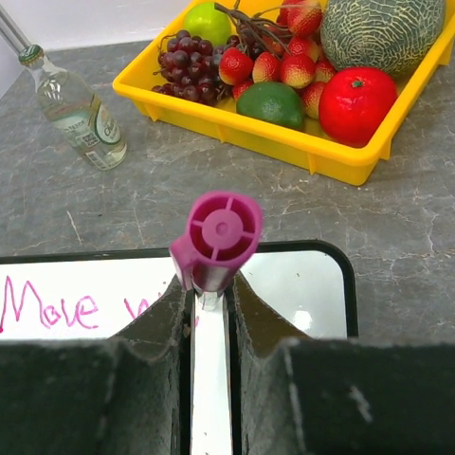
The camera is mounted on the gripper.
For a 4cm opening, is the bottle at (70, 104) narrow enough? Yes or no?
no
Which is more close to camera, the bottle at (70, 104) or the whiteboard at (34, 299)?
the whiteboard
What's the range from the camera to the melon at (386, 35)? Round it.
35cm
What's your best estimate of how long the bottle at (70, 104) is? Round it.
17cm
